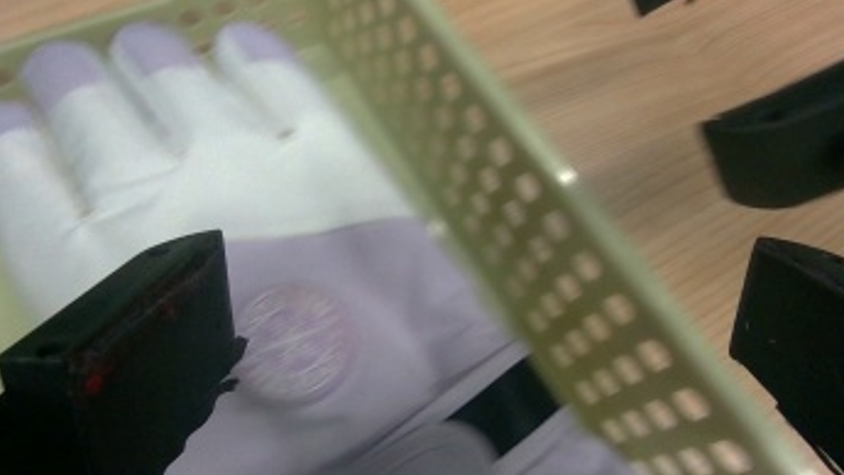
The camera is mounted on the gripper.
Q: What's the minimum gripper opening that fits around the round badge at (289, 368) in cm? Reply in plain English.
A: 2.4 cm
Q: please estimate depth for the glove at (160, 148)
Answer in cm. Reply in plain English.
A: 15.2 cm, roughly.
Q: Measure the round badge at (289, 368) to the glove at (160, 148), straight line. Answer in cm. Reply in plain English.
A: roughly 7.6 cm
